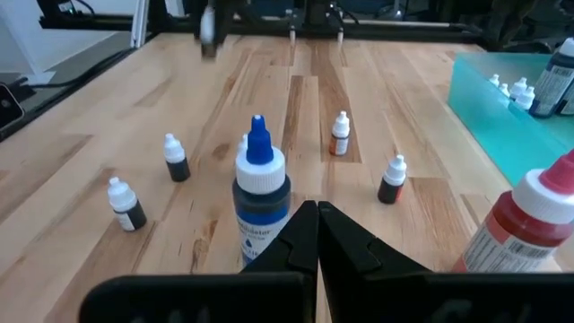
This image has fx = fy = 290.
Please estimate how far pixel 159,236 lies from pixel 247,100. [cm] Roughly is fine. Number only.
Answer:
24
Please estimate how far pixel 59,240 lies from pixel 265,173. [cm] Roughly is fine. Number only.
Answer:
20
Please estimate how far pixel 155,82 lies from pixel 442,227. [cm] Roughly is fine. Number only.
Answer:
45
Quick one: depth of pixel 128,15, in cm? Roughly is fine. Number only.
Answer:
70
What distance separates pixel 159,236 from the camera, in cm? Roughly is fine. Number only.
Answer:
23
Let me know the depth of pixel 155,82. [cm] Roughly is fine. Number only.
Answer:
46
